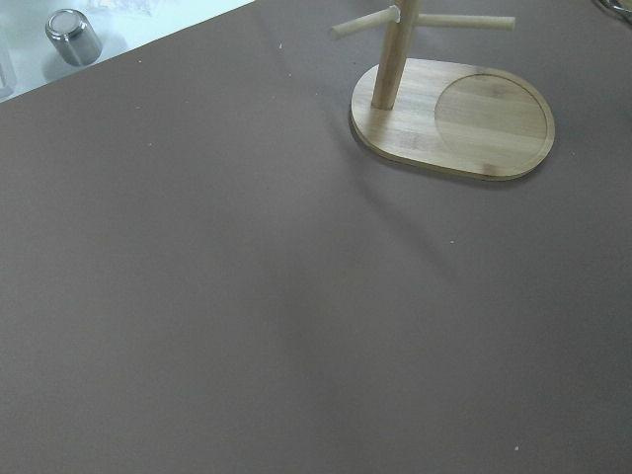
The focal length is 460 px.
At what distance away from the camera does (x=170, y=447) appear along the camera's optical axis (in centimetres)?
38.4

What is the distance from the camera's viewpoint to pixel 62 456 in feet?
1.248

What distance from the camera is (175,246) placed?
446 mm

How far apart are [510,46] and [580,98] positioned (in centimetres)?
9.9

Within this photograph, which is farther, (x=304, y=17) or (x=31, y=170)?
(x=304, y=17)

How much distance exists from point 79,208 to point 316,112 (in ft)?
0.865

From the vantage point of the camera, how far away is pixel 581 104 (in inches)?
20.09

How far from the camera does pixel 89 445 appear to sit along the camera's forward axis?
384 mm

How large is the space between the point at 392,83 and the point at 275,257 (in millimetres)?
206

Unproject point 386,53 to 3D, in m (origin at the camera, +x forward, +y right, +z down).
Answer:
(0.419, 0.064, -0.170)

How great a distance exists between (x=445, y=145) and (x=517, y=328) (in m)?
0.195

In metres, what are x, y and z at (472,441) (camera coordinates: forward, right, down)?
(0.389, 0.132, 0.171)

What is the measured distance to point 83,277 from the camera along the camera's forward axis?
0.434m

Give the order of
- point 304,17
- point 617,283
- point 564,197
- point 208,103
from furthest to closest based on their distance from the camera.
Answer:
point 304,17, point 208,103, point 564,197, point 617,283

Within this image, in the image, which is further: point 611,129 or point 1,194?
point 611,129

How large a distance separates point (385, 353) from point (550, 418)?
0.151 meters

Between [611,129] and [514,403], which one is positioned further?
[611,129]

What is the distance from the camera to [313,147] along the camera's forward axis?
0.486m

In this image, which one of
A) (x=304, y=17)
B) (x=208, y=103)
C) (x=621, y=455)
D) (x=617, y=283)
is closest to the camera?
(x=621, y=455)

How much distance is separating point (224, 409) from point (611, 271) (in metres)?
0.385

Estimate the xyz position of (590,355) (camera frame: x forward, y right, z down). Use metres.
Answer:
(0.415, 0.248, 0.104)

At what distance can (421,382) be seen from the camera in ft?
1.328

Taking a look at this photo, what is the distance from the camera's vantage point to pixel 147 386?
40.1cm
